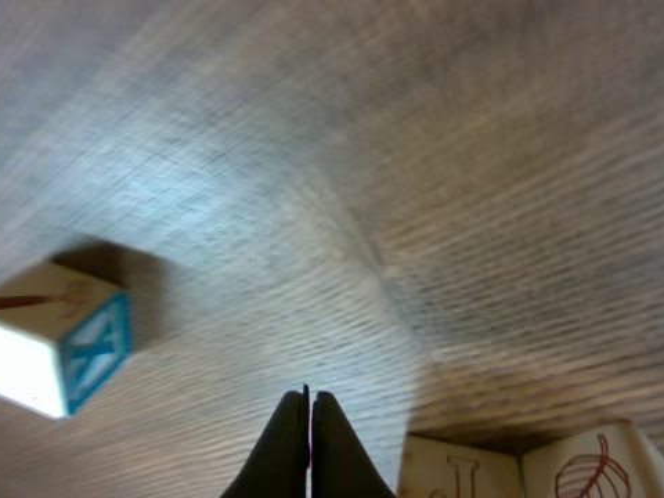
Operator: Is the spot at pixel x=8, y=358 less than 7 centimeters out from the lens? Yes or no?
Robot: No.
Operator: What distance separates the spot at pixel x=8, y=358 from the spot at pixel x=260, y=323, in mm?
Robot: 67 millimeters.
